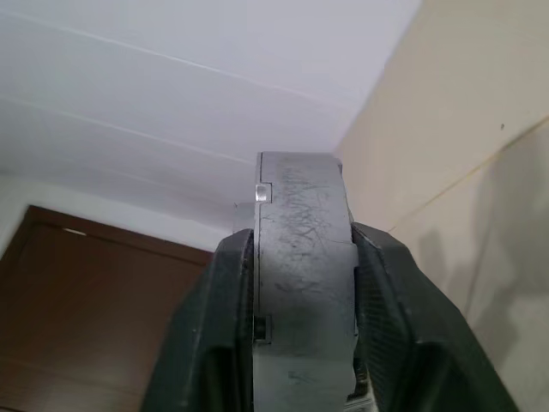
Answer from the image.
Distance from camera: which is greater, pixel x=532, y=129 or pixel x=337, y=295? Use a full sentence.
When pixel x=532, y=129 and pixel x=337, y=295 are compared by camera distance, the farther is pixel x=532, y=129.
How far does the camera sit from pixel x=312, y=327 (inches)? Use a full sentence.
The distance from the camera to pixel x=312, y=327 comes out to 3.2 in.
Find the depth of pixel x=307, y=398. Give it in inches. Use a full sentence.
Judging by eye, pixel x=307, y=398 is 3.4 in from the camera.
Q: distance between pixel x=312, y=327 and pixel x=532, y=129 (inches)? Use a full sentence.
Pixel x=312, y=327 and pixel x=532, y=129 are 8.6 in apart.
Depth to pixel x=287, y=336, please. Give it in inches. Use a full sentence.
The camera sees pixel x=287, y=336 at a depth of 3.2 in.
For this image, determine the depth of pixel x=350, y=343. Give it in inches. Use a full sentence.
Relative to the camera, pixel x=350, y=343 sits at a depth of 3.3 in.
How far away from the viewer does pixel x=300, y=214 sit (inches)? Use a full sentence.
The distance from the camera to pixel x=300, y=214 is 3.7 in.
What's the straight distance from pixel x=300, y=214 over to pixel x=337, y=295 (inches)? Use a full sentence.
The vector from pixel x=300, y=214 to pixel x=337, y=295 has a length of 0.9 in.
